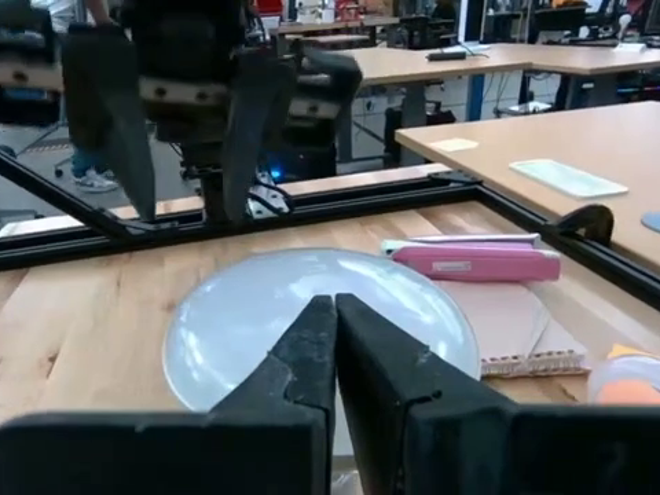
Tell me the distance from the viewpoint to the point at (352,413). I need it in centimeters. About 9.0cm from the camera.
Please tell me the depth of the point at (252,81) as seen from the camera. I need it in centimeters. The point at (252,81) sits about 19.8cm away.
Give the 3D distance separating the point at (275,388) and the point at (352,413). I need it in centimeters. 3.2cm or so.
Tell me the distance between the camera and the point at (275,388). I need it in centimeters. Maybe 6.3cm.
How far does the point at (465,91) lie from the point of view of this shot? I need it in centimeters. I'd estimate 338.8cm.
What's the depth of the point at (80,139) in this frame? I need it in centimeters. About 19.3cm from the camera.
